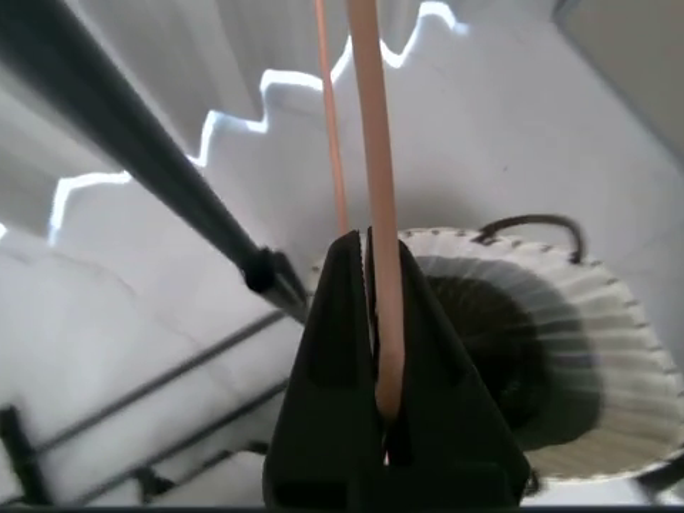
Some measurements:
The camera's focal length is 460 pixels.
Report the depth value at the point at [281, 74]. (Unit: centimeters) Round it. Roughly 113 centimetres
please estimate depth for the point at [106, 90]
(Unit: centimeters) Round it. Roughly 12 centimetres
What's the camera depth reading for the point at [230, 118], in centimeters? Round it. Roughly 115 centimetres
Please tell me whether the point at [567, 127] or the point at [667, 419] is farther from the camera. The point at [567, 127]
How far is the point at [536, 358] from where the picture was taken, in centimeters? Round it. Roughly 91 centimetres
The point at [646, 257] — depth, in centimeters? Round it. Roughly 112 centimetres
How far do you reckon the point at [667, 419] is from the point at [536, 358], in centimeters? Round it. Roughly 30 centimetres
